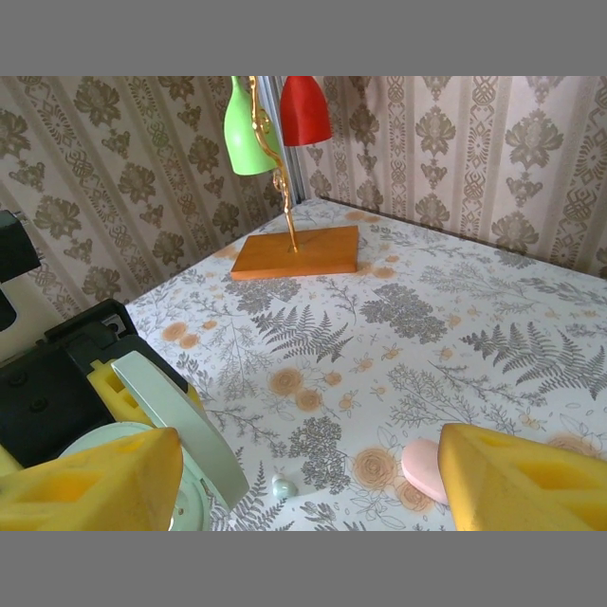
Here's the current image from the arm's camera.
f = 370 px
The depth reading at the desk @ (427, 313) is 49.3 cm.
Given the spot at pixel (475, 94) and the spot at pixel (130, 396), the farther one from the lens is the spot at pixel (475, 94).
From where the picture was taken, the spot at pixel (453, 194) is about 59.8 cm away.
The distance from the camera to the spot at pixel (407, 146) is 61.6 cm.
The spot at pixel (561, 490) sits 6.0 cm from the camera.
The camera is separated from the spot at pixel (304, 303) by 55.7 cm.
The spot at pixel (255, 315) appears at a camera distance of 55.9 cm.
